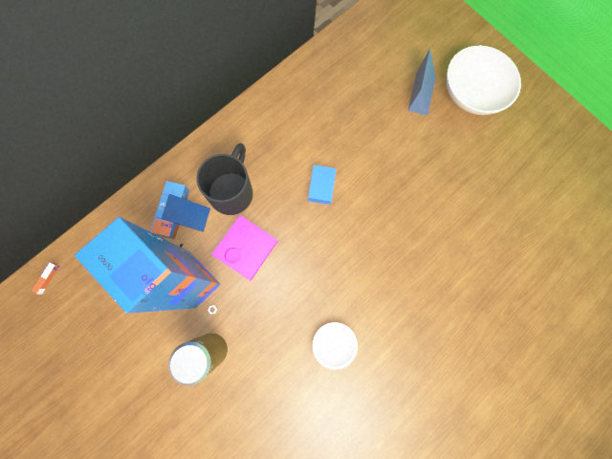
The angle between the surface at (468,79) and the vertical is 87 degrees.
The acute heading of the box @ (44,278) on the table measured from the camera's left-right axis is 65 degrees.
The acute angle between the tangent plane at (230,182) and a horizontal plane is 0 degrees.
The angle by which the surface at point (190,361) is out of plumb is 90 degrees.
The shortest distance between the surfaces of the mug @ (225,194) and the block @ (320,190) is 9.8 cm.
